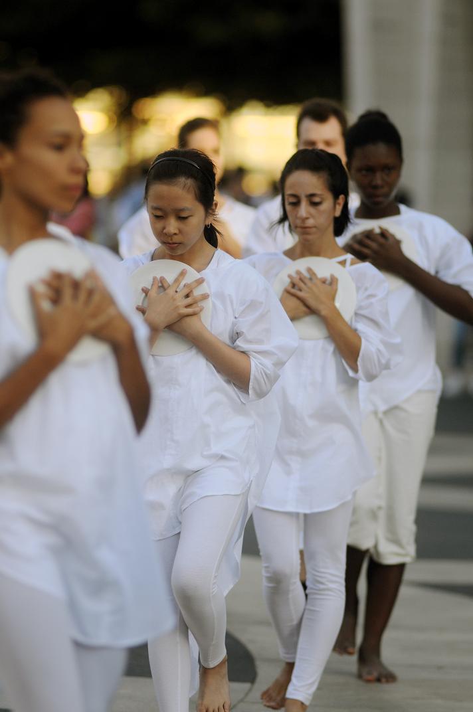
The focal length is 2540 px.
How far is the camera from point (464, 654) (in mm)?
10820

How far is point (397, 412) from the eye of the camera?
1033 cm

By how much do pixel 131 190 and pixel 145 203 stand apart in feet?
70.0

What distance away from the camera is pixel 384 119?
1062cm

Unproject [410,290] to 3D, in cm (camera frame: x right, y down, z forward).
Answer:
(70, -26, 1027)

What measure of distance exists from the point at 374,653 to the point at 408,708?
28.3 inches

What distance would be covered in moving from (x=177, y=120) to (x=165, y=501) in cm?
4976

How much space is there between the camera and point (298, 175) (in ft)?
29.9

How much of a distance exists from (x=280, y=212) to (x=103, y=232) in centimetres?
2173

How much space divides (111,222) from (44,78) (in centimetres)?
2710

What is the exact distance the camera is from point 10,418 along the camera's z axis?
17.1ft

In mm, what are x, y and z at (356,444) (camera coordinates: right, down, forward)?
(434, 321, 9203)

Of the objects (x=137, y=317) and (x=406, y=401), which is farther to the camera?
(x=406, y=401)

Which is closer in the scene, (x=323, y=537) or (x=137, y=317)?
(x=137, y=317)

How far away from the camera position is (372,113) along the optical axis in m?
10.9

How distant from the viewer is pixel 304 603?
9.30 meters

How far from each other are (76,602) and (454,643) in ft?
19.4

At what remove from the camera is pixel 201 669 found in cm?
836

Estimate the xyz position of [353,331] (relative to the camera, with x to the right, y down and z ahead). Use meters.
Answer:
(0.41, -0.09, 8.95)

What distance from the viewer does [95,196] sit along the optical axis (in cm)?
3925

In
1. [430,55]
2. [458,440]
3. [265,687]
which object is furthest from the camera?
[430,55]

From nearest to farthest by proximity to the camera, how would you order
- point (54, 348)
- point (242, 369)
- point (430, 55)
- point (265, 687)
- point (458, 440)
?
point (54, 348), point (242, 369), point (265, 687), point (458, 440), point (430, 55)

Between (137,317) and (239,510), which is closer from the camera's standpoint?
(137,317)
